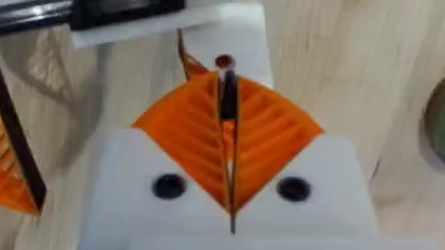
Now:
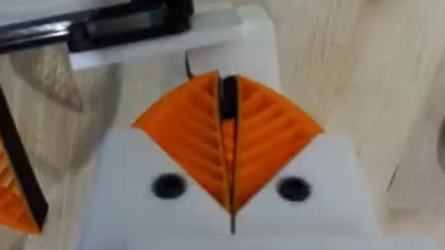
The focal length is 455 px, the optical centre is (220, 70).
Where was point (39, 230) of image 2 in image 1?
[38, 211]
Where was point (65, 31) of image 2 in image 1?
[67, 11]
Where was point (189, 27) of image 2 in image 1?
[185, 7]
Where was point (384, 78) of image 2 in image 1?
[367, 70]
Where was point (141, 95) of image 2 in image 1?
[131, 89]
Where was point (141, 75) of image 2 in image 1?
[131, 69]
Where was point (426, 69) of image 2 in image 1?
[406, 60]
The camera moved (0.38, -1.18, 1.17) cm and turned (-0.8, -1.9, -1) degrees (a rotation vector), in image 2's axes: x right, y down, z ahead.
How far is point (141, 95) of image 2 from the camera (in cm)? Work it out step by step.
Same point in image 1: (131, 89)
Lens distortion: small
Corrected for the turn = (131, 89) rotated by (0.8, 1.9, 1) degrees = (146, 81)
Parallax in y = 81 - 95 = -14 px
Pixels from centre = 81 - 70 = 11 px
Depth = (focal length × move down - pixels from centre × move ahead) / parallax = (455 × (-1.18) - 11 × 1.17) / (-14) = (-536.9 - 12.87) / (-14) = -549.77 / (-14) = 39.3 cm
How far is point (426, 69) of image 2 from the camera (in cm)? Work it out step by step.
Same point in image 1: (406, 60)
Lens distortion: small
Corrected for the turn = (406, 60) rotated by (0.8, 1.9, 1) degrees = (424, 57)
Parallax in y = 57 - 69 = -12 px
Pixels from centre = 57 - 70 = -13 px
Depth = (focal length × move down - pixels from centre × move ahead) / parallax = (455 × (-1.18) - (-13) × 1.17) / (-12) = (-536.9 - (-15.21)) / (-12) = -521.69 / (-12) = 43.5 cm
